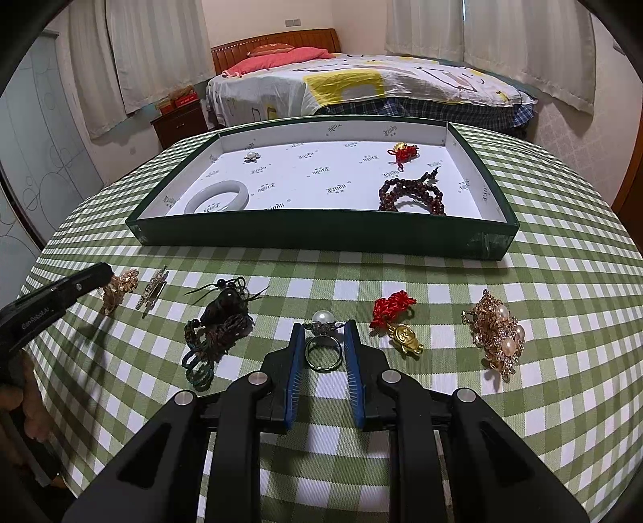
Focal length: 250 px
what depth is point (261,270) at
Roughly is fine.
7in.
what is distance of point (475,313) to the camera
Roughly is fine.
5in.
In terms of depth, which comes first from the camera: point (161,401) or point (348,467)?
Point (348,467).
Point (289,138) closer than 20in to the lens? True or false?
True.
